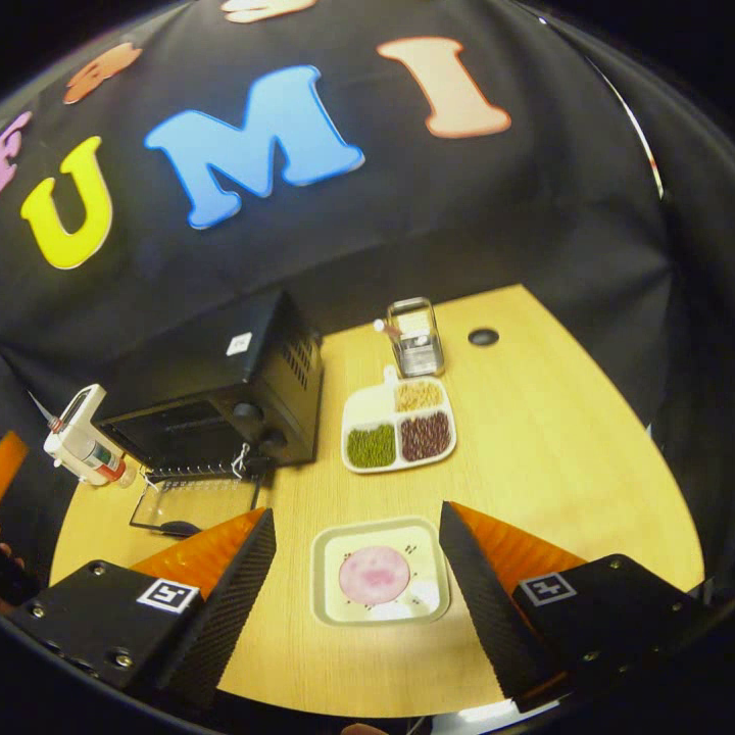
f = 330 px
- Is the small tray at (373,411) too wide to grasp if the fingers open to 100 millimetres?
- Yes
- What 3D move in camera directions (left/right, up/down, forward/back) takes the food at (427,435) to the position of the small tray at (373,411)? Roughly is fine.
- Left: 69 millimetres; up: 29 millimetres; forward: 62 millimetres
